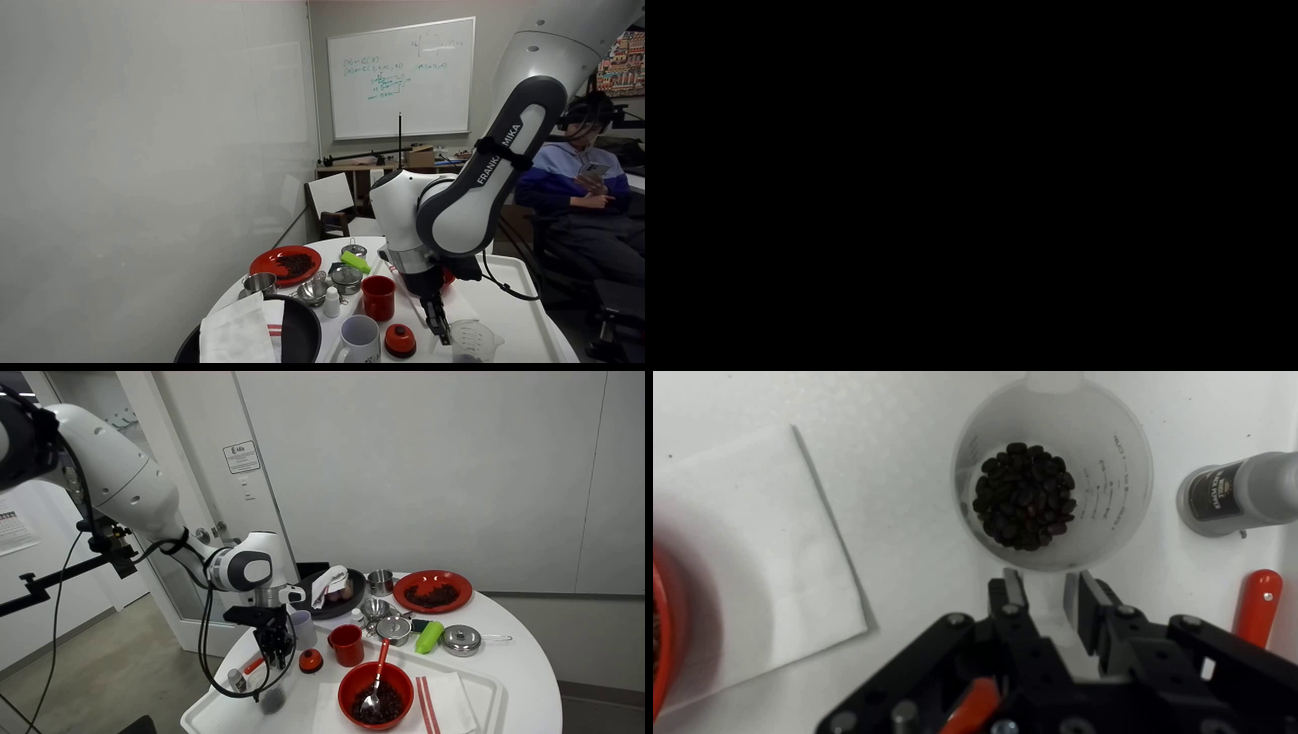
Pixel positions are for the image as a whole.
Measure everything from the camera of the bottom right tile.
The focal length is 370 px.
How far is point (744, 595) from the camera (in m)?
0.235
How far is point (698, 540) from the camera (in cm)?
23.4
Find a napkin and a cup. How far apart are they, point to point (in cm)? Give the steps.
Napkin: at (774, 573), depth ≈ 23.6 cm
Cup: at (1109, 532), depth ≈ 17.7 cm
Offset across the image ≈ 19.4 cm
Depth offset = 23.6 − 17.7 = 5.9 cm
Straight-line distance = √(offset across the image² + depth offset²) = √(19.4² + 5.9²) = 20.3 cm
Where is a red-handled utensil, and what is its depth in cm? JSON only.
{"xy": [1260, 603], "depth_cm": 24.0}
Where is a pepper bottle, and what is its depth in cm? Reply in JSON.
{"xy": [1217, 499], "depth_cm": 21.5}
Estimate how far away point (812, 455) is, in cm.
24.0
